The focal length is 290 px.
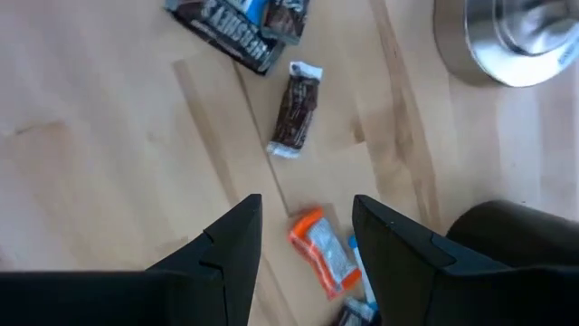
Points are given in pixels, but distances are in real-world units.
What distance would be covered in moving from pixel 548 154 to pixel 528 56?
13.7 cm

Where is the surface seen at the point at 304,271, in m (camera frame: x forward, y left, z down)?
(0.284, -0.016, 0.106)

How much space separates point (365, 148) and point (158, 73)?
18.0cm

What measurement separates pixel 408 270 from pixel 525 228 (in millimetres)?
251

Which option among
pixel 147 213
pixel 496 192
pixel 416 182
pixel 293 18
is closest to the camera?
pixel 293 18

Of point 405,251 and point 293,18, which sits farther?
point 293,18

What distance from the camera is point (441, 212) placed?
295 millimetres

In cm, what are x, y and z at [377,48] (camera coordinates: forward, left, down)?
(24.2, -7.4, -9.3)

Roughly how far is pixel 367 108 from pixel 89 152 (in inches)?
8.88

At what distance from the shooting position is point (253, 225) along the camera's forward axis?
0.086 meters

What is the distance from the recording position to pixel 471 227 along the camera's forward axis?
28.4 cm

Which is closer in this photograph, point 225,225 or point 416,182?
point 225,225

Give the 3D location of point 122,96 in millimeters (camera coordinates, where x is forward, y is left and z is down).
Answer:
(217, 122, -48)

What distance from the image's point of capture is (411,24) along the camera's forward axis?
242 mm

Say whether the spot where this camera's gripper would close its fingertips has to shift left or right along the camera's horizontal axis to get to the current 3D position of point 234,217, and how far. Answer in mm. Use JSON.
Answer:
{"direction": "left", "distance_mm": 26}

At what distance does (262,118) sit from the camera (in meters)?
0.240

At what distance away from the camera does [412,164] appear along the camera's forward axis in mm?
275

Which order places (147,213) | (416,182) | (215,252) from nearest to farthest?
(215,252) < (147,213) < (416,182)

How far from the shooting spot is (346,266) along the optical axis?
0.904 ft

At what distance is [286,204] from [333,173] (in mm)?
50

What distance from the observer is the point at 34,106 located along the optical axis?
208 millimetres

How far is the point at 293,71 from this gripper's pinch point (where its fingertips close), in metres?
0.142

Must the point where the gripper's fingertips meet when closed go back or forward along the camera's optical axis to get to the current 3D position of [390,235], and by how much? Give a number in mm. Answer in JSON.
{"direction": "back", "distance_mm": 32}

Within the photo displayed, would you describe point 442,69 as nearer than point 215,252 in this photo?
No

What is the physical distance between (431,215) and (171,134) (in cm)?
25.4

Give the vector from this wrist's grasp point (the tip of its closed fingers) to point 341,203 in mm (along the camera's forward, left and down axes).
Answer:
(163, -39, 20)

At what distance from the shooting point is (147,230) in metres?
0.246
